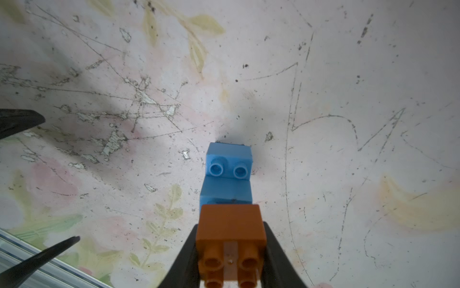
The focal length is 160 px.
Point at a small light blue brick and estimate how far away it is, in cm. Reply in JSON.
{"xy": [229, 158], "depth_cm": 10.8}
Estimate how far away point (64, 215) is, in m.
0.212
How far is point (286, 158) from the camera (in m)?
0.170
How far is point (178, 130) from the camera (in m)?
0.164
